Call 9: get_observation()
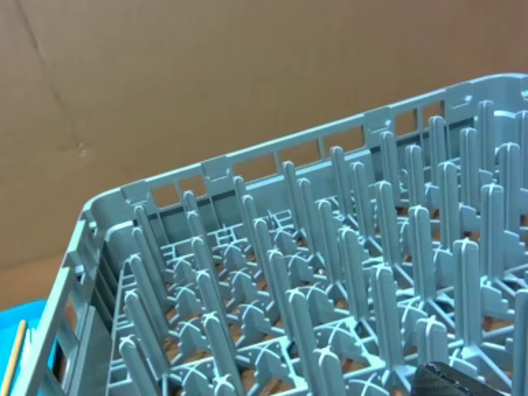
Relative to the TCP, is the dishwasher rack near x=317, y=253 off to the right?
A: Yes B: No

A

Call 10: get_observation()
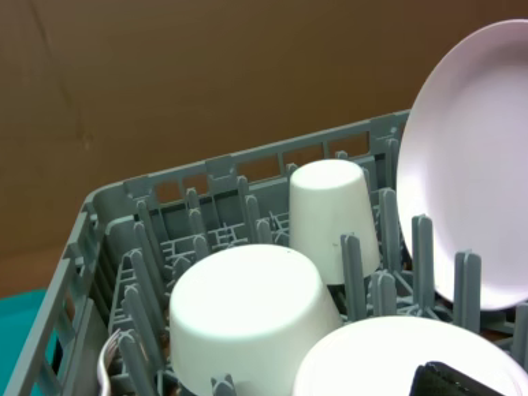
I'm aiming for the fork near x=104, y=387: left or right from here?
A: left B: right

A

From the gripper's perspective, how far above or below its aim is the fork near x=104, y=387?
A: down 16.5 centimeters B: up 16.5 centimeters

A

